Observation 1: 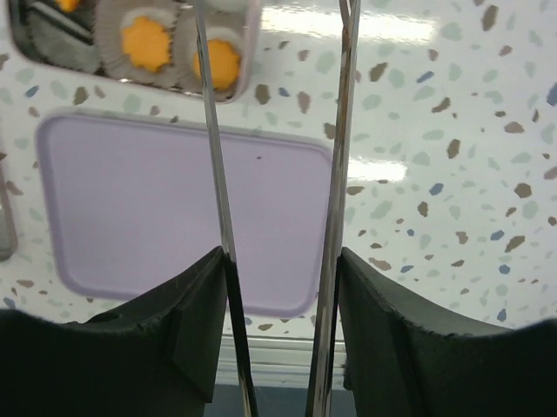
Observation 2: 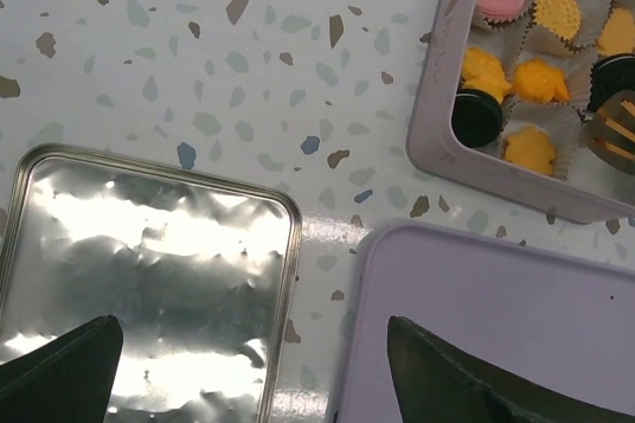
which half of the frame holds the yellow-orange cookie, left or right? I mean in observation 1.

Left

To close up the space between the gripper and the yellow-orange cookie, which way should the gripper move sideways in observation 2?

Right

